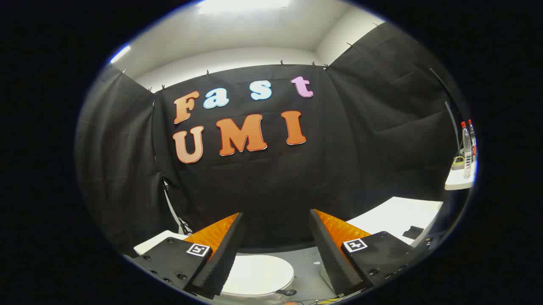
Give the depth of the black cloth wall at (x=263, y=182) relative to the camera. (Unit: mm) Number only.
1163
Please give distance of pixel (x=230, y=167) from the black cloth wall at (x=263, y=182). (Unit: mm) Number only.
313
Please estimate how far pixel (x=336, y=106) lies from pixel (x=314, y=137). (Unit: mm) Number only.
446
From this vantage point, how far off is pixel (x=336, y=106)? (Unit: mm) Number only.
1193
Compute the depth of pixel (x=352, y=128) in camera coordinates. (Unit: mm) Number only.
1209
